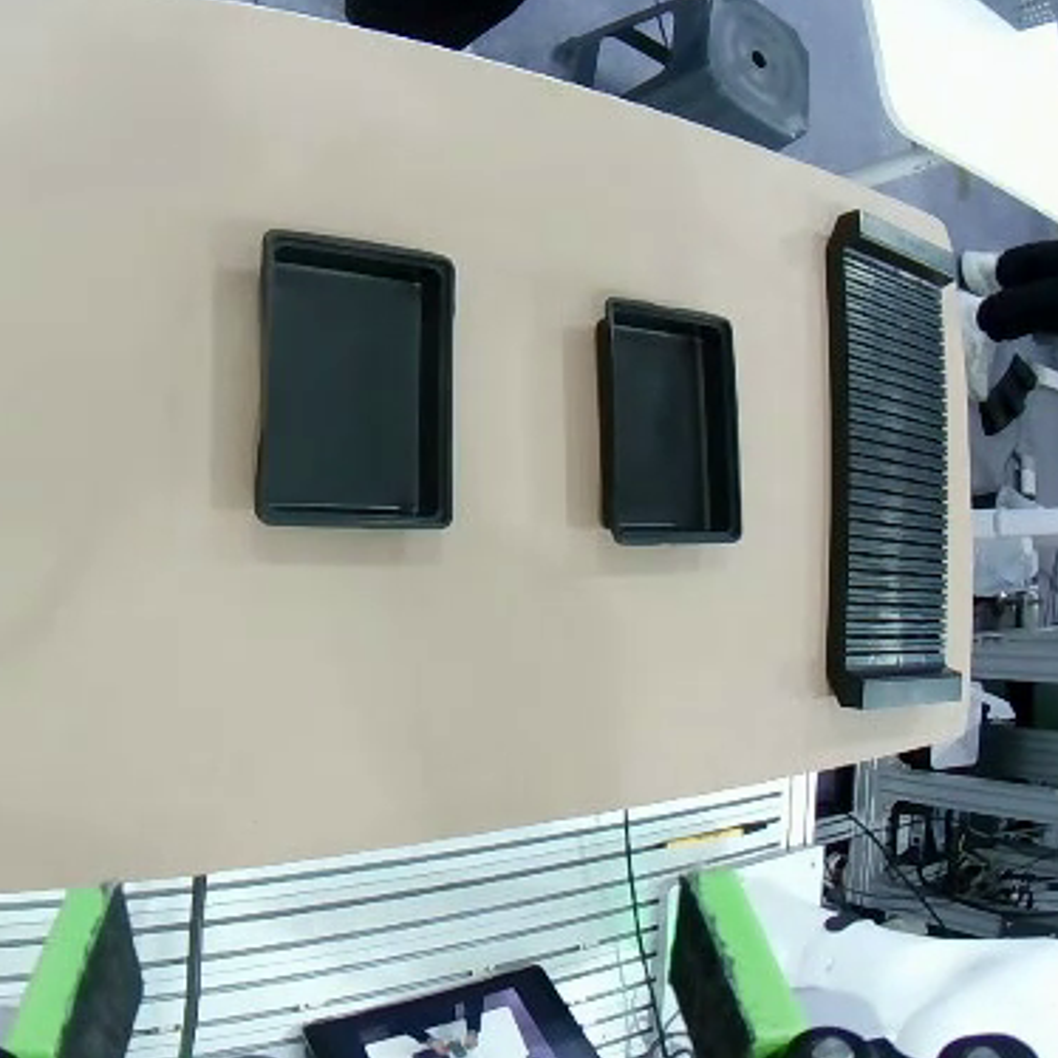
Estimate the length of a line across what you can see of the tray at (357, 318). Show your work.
Real size ≈ 12.5 cm
Edge pixels: (264, 377), (448, 382)
Size in pixels = √((448 - 264)² + (382 - 377)²) = 184 px
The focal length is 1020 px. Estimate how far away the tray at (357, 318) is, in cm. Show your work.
Distance = focal length × real size / size in pixels = 1020 × 12.5 / 184 = 69.3 cm
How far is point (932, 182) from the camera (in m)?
2.476
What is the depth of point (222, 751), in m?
0.642
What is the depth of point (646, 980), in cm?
99.2
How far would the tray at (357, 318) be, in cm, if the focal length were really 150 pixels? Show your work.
Distance = focal length × real size / size in pixels = 150 × 12.5 / 184 = 10.2 cm
